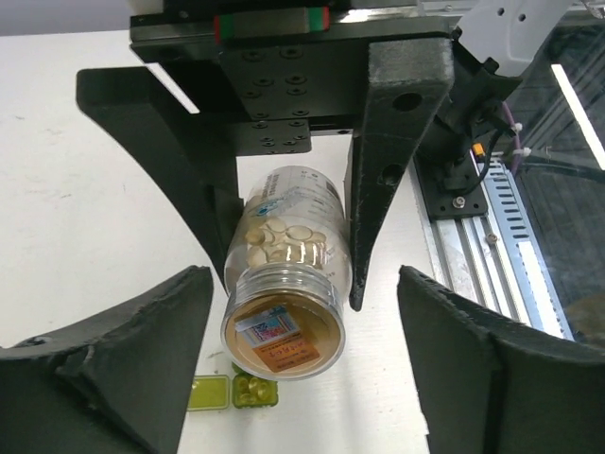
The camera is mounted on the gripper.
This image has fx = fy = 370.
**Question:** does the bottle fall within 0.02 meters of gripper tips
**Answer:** No.

